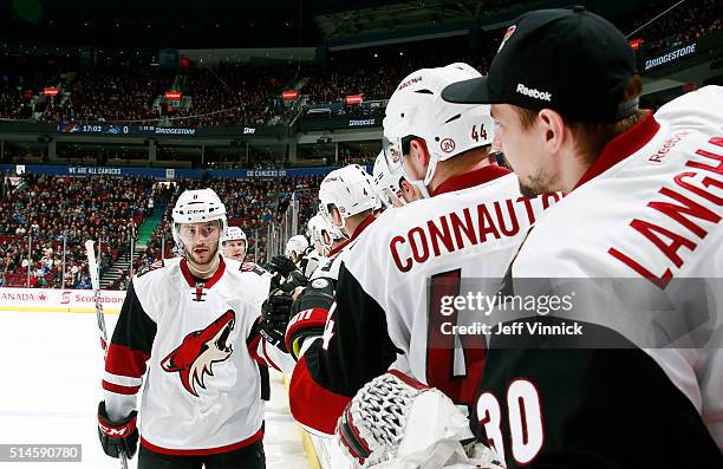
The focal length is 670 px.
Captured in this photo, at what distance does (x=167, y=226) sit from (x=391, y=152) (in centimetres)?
1806

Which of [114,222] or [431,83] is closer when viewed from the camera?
[431,83]

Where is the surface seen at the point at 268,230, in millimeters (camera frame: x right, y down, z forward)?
(-1303, -50, 9367)

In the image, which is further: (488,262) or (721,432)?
(488,262)

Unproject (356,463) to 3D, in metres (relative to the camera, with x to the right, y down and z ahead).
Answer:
(-0.01, 0.32, 0.94)

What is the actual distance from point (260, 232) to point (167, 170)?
46.2ft

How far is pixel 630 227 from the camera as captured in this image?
648 millimetres

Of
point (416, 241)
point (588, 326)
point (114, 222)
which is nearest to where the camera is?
point (588, 326)

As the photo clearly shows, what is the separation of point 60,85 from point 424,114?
94.4 ft

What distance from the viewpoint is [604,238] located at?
2.09 feet

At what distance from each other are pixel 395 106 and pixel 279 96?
24848 mm

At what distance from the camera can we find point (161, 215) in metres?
21.4

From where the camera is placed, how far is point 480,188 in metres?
1.26

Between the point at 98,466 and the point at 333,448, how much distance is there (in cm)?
176

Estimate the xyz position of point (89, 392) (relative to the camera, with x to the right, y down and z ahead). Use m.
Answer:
(-2.38, 1.39, 5.84)

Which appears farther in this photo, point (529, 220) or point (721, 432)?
point (529, 220)

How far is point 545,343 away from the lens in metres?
0.62

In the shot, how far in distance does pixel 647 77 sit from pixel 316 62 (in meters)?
15.3

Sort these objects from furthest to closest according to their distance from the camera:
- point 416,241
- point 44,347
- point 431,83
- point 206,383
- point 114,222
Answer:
point 114,222 → point 44,347 → point 206,383 → point 431,83 → point 416,241

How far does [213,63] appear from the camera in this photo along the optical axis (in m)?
28.2

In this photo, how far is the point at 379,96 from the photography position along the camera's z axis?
2338 cm

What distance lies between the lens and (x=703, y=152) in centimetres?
75

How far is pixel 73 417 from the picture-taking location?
502cm
